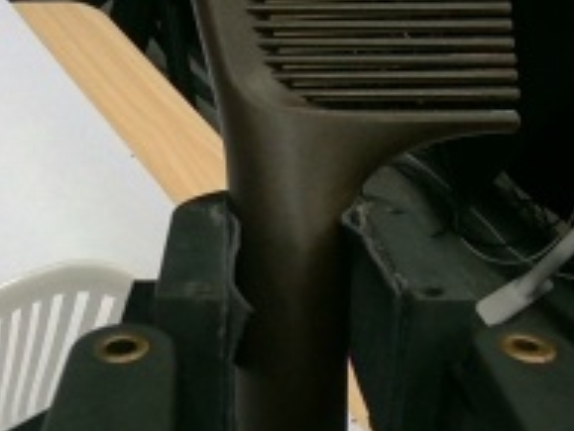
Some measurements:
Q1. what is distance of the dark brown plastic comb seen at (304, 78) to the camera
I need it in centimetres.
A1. 8.2

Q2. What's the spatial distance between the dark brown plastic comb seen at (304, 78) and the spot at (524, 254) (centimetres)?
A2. 173.7

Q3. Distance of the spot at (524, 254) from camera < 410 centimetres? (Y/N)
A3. Y

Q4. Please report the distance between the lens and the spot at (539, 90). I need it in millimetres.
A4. 1486

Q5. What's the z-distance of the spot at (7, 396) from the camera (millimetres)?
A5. 209

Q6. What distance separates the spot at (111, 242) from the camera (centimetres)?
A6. 33.0

